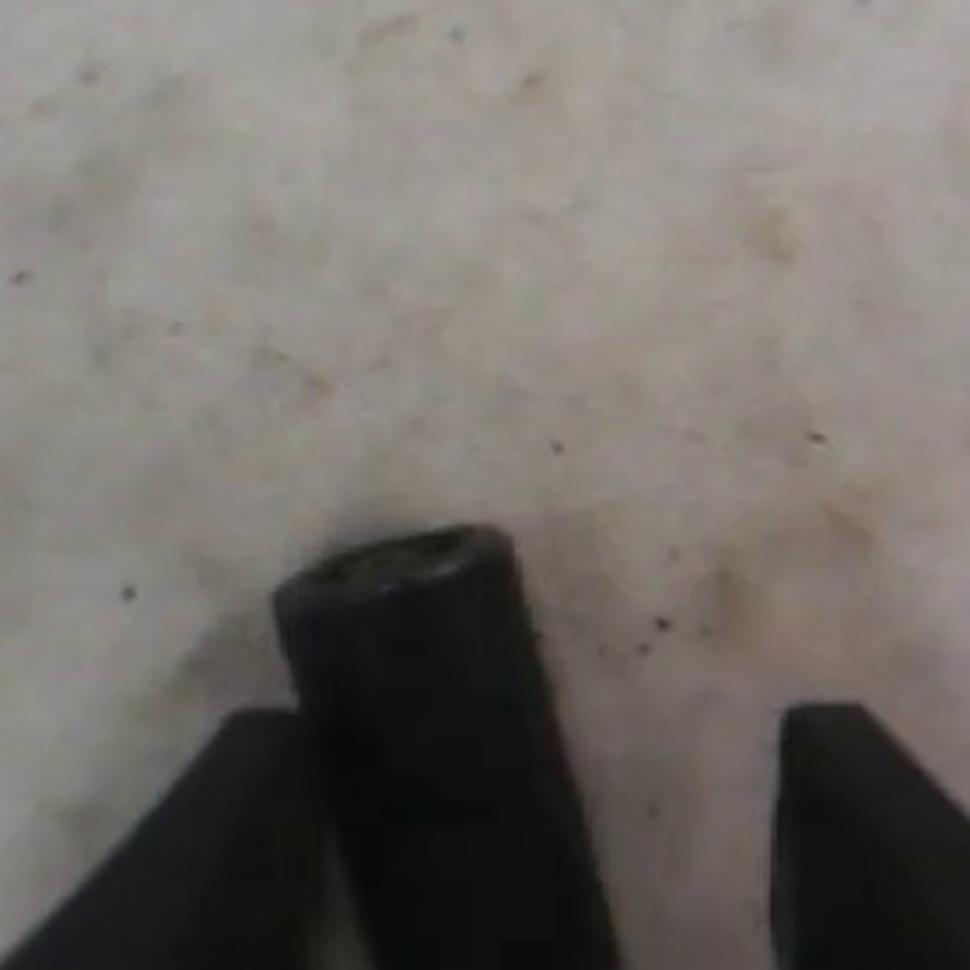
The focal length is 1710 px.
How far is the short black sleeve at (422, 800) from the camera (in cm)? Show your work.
True span ≈ 1.7 cm
Endpoints: (332, 825), (569, 760)
Span in the image = sqrt((569 - 332)^2 + (825 - 760)^2) = 246 px
Depth = focal length * true span / span in the image = 1710 * 1.7 / 246 = 11.8 cm
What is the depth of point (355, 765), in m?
0.116
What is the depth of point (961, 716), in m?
0.139
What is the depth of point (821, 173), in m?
0.137
